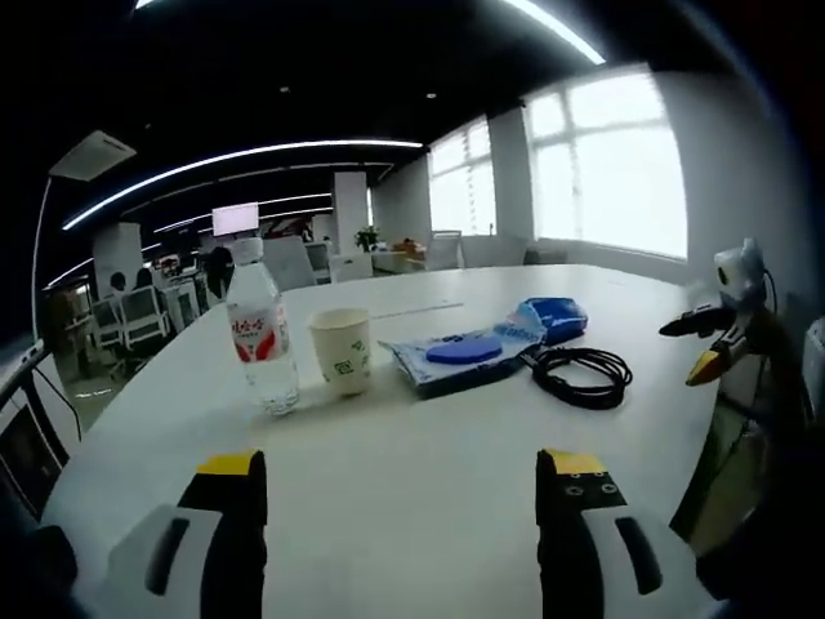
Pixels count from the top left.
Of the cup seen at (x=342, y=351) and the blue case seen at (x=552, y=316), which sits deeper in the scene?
the blue case
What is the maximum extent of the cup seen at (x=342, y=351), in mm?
101 mm
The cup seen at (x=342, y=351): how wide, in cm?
5.6 cm
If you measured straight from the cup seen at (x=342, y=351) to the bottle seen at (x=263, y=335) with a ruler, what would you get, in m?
0.079 m
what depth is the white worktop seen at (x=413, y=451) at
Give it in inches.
8.2 in
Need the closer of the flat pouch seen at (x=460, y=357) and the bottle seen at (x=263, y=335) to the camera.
the bottle
